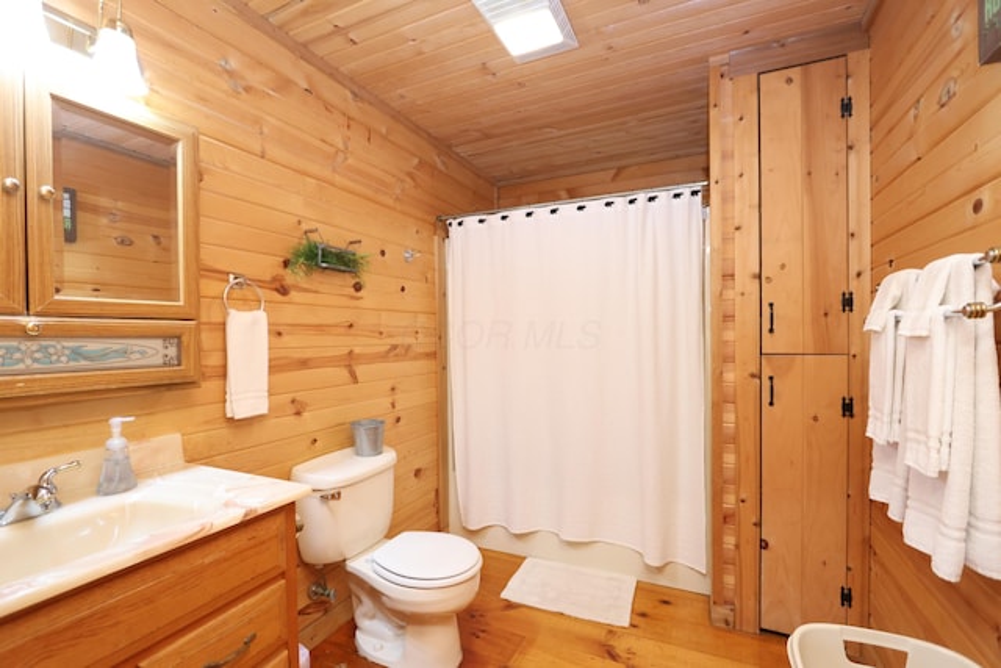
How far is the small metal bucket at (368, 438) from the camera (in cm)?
192.7
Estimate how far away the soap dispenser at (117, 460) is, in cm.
116.9
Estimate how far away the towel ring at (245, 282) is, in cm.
156.3
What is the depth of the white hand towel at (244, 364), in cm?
155.1
